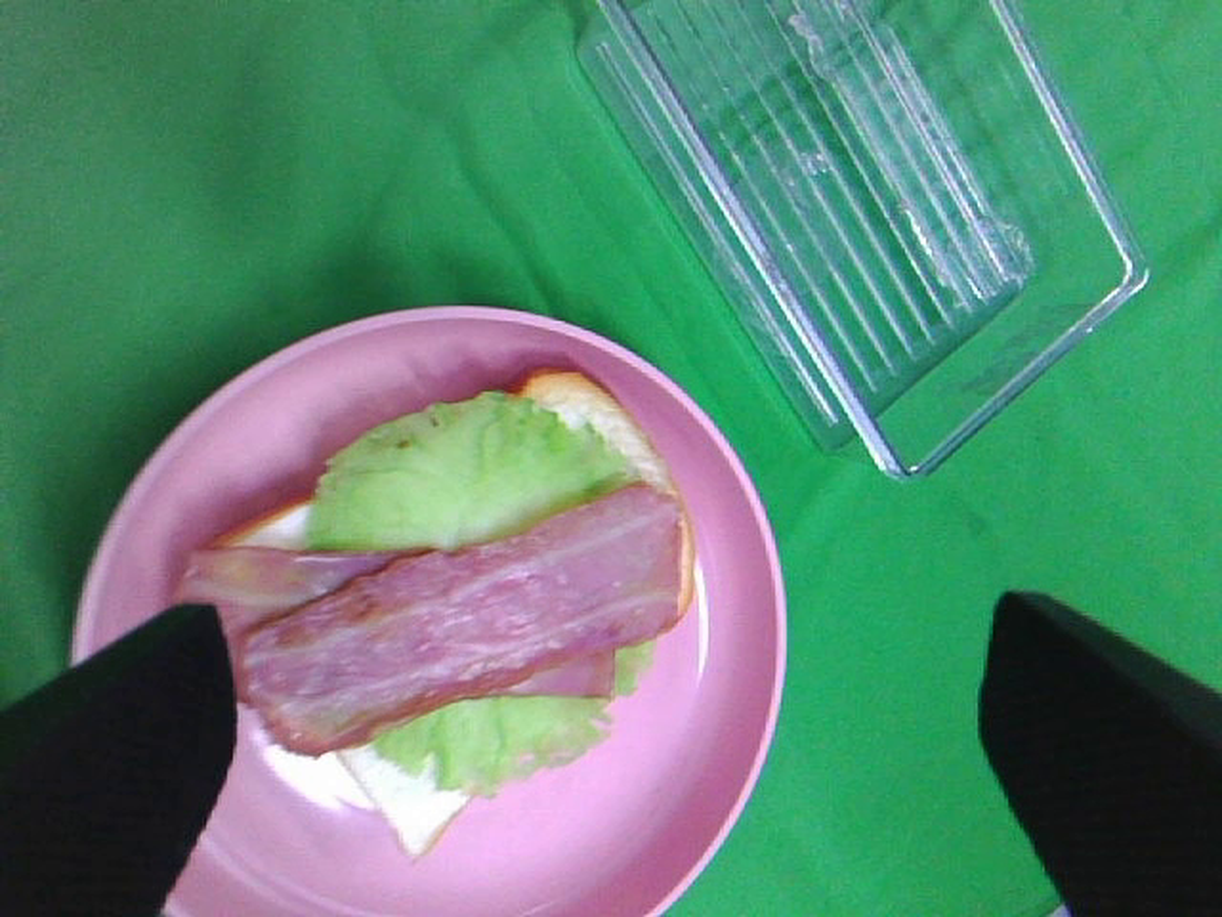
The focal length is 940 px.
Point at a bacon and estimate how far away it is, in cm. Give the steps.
Pixel: (440, 629)
Opposite edges: (249, 697), (679, 543)
Size in pixels = sqrt((679 - 249)^2 + (697 - 543)^2) = 457 px
Real size ≈ 13.1 cm
Depth = focal length * real size / size in pixels = 940 * 13.1 / 457 = 26.9 cm
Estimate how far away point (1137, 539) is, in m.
0.408
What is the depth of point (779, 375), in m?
0.346
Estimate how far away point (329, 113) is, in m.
0.293
